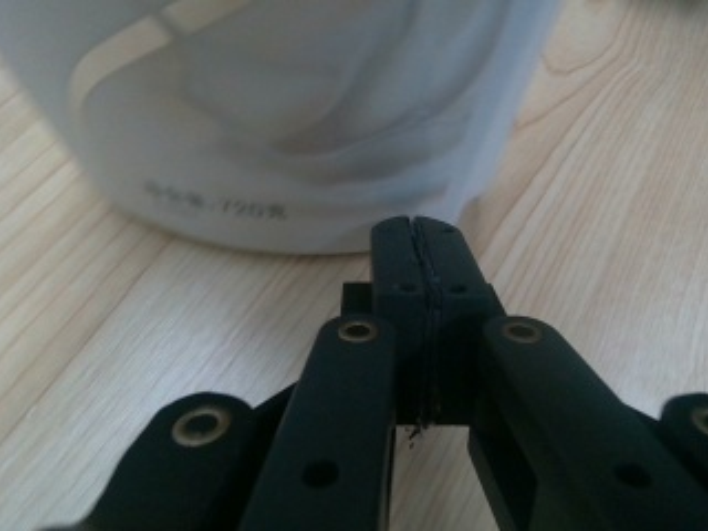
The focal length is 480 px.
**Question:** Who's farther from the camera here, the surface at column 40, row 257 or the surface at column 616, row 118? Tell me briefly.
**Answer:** Looks like the surface at column 616, row 118.

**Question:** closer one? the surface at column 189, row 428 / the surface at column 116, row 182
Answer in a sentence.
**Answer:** Pretty sure it's the surface at column 189, row 428.

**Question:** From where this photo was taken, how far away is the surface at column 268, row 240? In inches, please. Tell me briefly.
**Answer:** Around 4.7 inches.

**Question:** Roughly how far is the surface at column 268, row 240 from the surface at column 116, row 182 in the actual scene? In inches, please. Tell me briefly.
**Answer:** 1.6 inches

